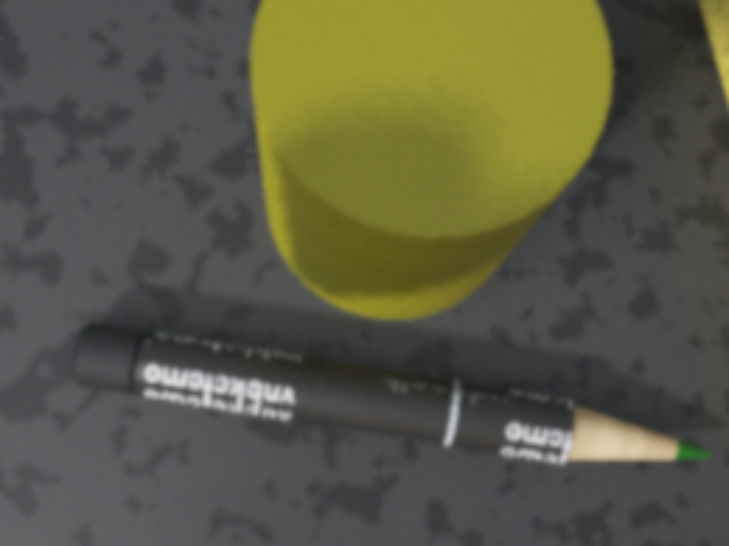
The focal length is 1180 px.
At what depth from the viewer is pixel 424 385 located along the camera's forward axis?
19.2cm

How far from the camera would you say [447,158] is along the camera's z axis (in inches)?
5.57

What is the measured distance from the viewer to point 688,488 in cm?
20.0

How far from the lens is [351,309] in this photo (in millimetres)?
200

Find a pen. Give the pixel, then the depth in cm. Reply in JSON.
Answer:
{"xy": [357, 399], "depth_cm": 19.0}

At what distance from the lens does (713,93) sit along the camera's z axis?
0.702ft

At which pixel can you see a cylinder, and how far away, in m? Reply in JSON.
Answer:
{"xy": [421, 99], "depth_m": 0.143}
